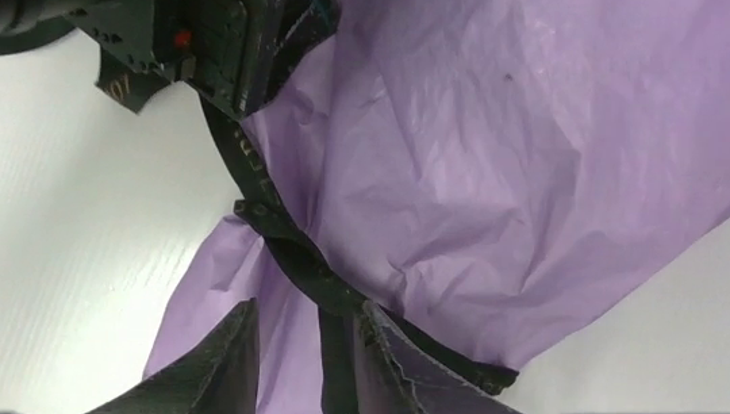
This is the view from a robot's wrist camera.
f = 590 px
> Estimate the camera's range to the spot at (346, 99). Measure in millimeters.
Its depth is about 238 mm.
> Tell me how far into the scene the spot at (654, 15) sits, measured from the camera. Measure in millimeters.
Maybe 182 mm.
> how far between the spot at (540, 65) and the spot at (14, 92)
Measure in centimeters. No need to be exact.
Somewhere around 26 cm.
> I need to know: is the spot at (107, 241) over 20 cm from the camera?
yes
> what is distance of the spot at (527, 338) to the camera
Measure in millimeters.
216 mm.
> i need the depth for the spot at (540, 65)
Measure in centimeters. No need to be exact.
Its depth is about 19 cm.
